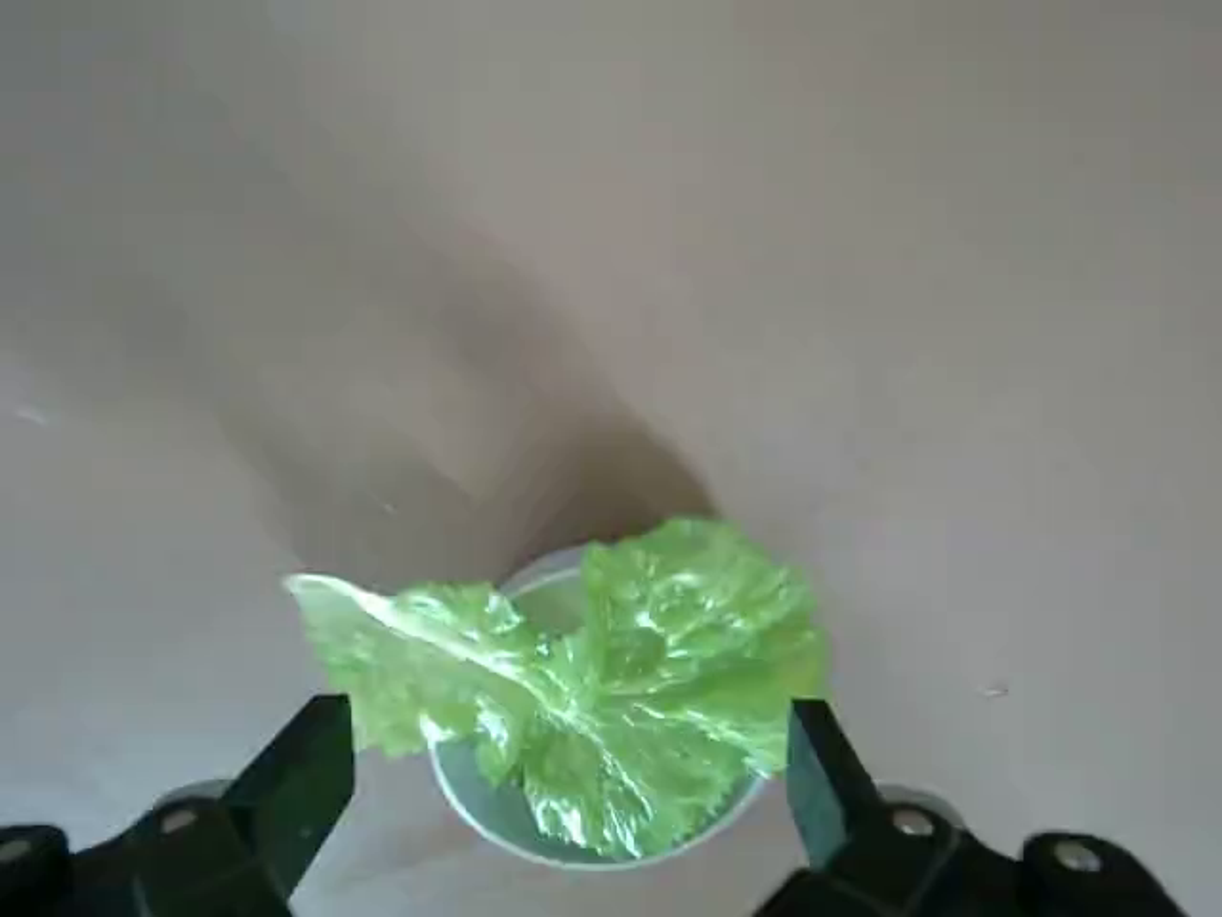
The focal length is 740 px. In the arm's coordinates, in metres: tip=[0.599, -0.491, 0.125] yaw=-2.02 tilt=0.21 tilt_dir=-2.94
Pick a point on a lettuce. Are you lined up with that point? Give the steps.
Lettuce: pixel (592, 669)
Spot straight below the gripper: (554, 508)
Error right in the picture ≈ 0.008 m
Error up in the picture ≈ -0.024 m
Picture right, in the arm's axes = (cos(yaw), sin(yaw)) = (cos(-2.02), sin(-2.02)) = (-0.434, -0.901)
Picture up, in the arm's axes = (-sin(yaw), cos(yaw)) = (0.901, -0.434)
Move = error right * picture right + error up * picture up = 0.008 * (-0.434, -0.901) + (-0.024) * (0.901, -0.434) = (-0.025, 0.003) m
Target = tip + move = (0.599, -0.491) + (-0.025, 0.003) = (0.574, -0.488) m
Distance to move = sqrt((-0.025)^2 + 0.003^2) = 0.025 m
Lined up (within 0.02 m)? 0.025 >= 0.02, so no
